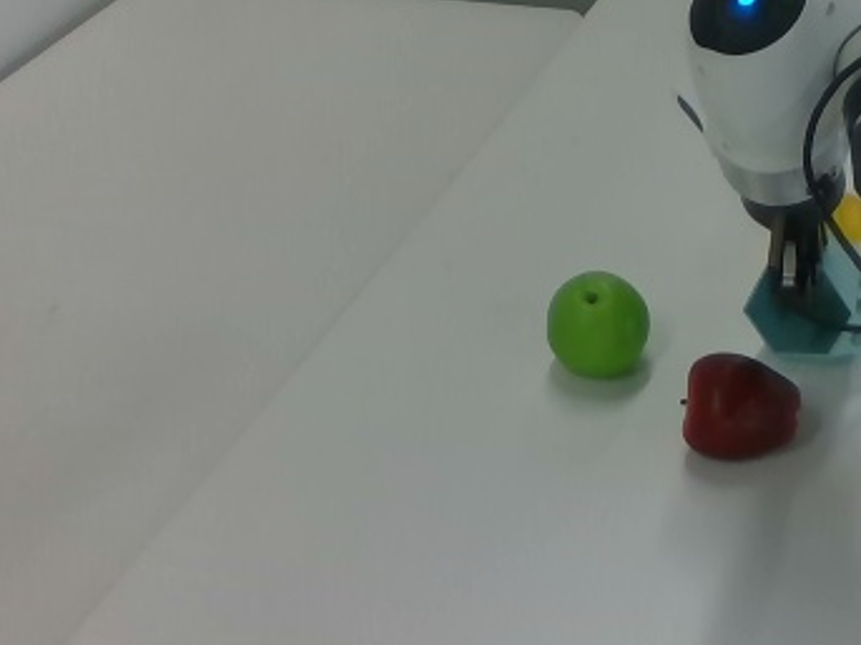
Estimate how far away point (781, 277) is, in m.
1.079
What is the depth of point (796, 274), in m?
1.088
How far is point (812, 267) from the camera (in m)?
1.125
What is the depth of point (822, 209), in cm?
103.8
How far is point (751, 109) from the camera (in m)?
0.897
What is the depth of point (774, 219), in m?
1.043
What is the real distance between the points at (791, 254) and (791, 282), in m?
0.019
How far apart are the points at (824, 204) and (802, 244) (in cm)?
4.3
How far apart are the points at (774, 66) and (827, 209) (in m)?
0.200
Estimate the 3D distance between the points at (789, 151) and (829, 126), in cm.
3.1
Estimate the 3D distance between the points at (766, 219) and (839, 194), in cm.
5.3
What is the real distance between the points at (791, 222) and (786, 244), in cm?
3.7
